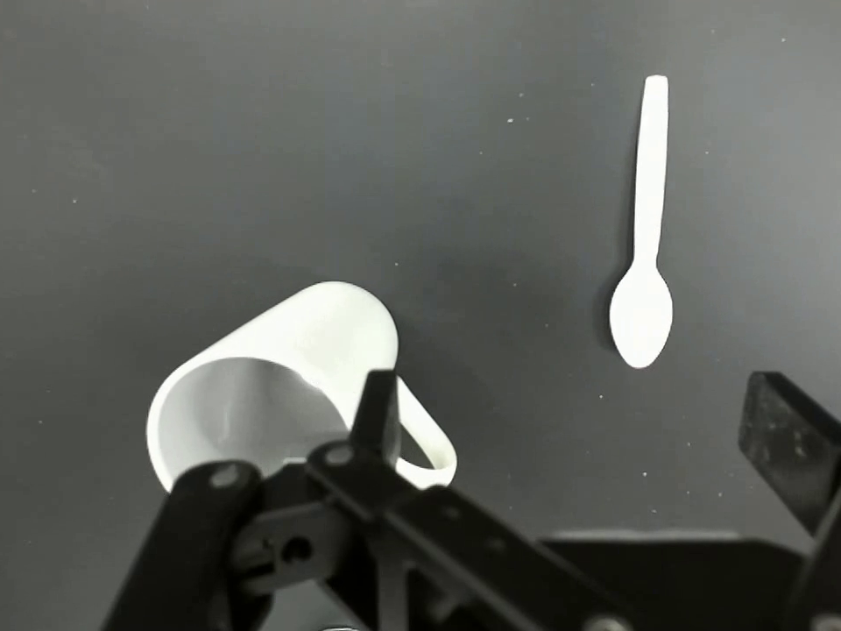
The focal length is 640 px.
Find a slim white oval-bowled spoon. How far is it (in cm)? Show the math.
Position in the image: (648, 223)
Opposite edges: (640, 111), (640, 368)
Span in pixels = 368 - 111 = 257 px
Actual span ≈ 13.2 cm
Depth = focal length · actual span / span in pixels = 640 · 13.2 / 257 = 32.9 cm
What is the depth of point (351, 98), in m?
0.327
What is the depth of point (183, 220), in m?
0.357
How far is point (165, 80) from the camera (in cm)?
33.4
